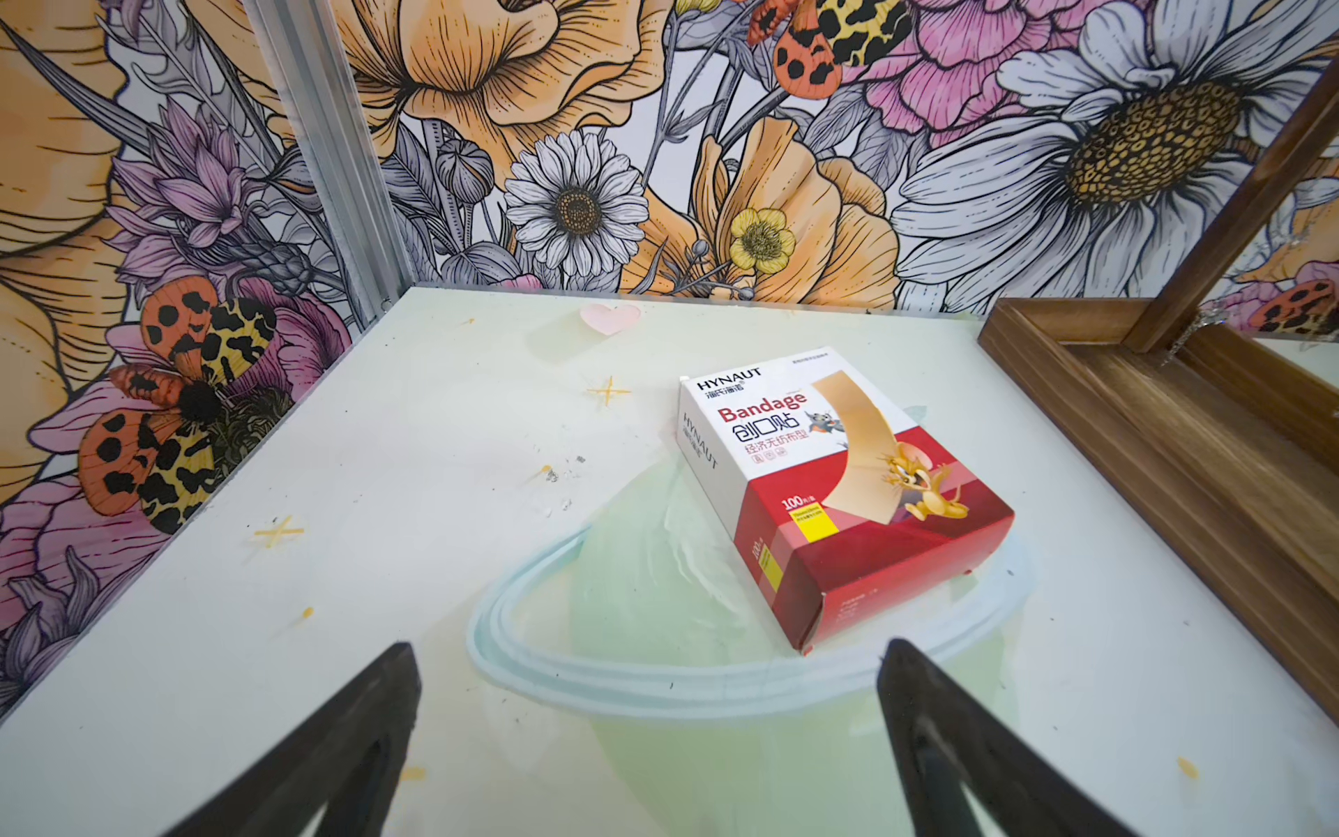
Across, is the bandage box bigger than 25 centimeters? (Y/N) -> N
What distance separates the bandage box from the camera (cm)? Digits only. -> 19.9
